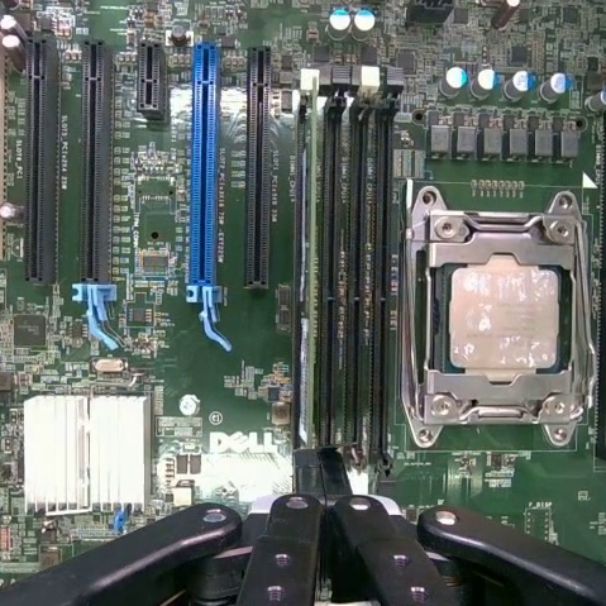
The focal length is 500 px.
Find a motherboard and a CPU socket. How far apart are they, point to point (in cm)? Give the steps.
Motherboard: pixel (211, 238), depth: about 18.7 cm
CPU socket: pixel (497, 352), depth: about 19.3 cm
Difference in the image plane: about 11.8 cm
Depth difference = 19.3 - 18.7 = 0.6 cm
Total distance = sqrt(difference in the image plane^2 + depth difference^2) = sqrt(11.8^2 + 0.6^2) = 11.8 cm
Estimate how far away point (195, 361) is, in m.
0.194
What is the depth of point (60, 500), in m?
0.184
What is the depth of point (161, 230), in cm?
19.3
